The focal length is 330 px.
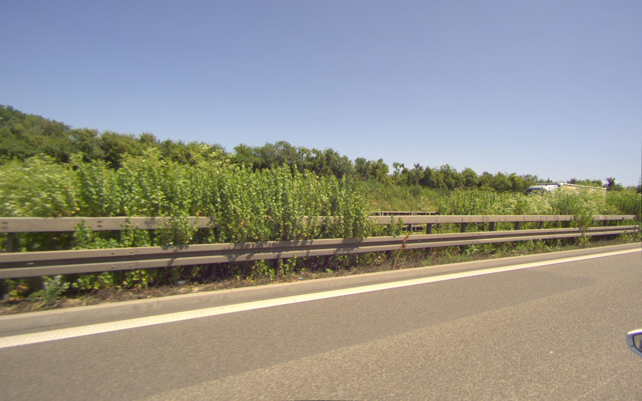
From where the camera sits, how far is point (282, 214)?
19.3 feet

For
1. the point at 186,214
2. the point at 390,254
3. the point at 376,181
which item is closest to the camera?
the point at 186,214

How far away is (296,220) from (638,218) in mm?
17873

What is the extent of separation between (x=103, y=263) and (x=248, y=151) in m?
29.1

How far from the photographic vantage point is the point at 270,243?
588cm

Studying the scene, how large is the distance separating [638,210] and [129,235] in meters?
20.1

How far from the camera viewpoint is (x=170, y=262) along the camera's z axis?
4.95m

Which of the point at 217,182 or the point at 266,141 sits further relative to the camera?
the point at 266,141

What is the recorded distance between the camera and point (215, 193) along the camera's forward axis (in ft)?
18.4

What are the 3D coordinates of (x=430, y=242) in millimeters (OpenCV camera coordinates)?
(2558, 901, 7889)

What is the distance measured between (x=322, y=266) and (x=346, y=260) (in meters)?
0.83

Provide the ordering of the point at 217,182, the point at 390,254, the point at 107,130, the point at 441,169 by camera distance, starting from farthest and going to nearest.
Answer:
the point at 441,169 → the point at 107,130 → the point at 390,254 → the point at 217,182

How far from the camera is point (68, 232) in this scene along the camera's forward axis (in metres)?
4.58

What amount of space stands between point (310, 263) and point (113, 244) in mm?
3536

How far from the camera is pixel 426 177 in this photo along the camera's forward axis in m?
46.3

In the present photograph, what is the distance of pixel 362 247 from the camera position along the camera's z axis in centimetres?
686

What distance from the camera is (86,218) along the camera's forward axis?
4.65m

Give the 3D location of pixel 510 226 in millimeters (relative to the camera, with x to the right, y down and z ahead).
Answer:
(6489, 800, 11456)

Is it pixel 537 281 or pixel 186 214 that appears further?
pixel 537 281

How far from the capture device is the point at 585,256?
937 cm

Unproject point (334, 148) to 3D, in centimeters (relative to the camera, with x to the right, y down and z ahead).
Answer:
(135, -633, 3960)

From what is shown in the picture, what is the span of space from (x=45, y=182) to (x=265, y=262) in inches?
139

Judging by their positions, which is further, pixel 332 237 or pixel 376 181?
pixel 376 181
